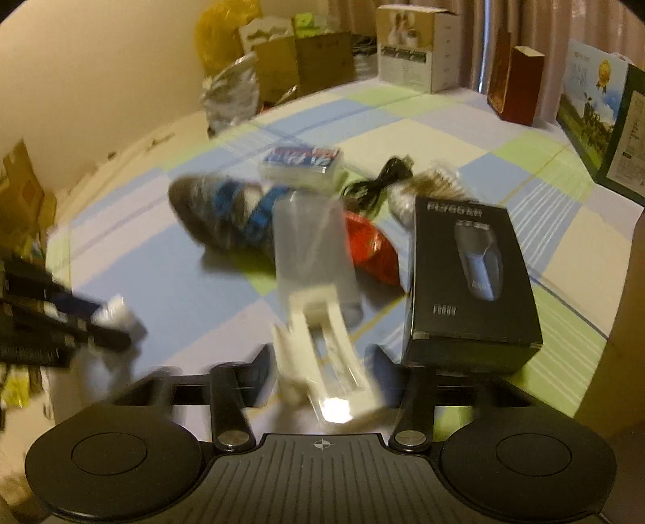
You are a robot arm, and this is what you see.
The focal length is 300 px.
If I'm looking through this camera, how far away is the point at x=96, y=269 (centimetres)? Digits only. 26.3
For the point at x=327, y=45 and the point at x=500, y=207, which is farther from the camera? point at x=327, y=45
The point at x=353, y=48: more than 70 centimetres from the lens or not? Yes.
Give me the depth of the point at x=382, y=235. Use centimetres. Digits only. 20.4
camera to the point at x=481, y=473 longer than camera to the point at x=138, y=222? No.
